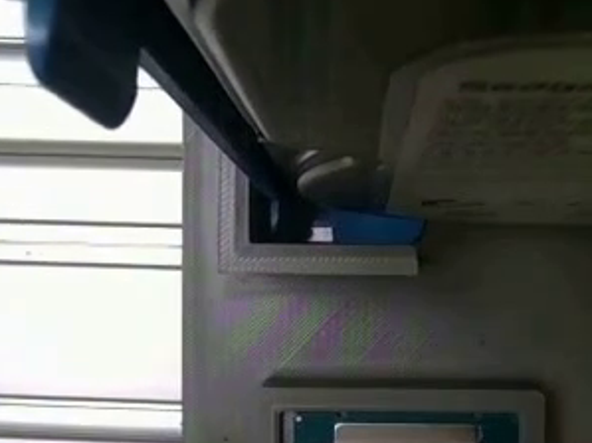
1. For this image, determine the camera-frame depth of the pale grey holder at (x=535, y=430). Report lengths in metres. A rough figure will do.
Approx. 0.15 m
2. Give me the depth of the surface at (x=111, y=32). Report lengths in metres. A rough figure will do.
Approx. 0.04 m
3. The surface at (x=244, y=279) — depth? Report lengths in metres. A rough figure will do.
Approx. 0.17 m
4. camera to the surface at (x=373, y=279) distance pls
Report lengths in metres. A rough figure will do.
Approx. 0.16 m
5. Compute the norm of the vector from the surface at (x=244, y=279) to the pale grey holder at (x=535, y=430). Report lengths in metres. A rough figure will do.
Approx. 0.07 m
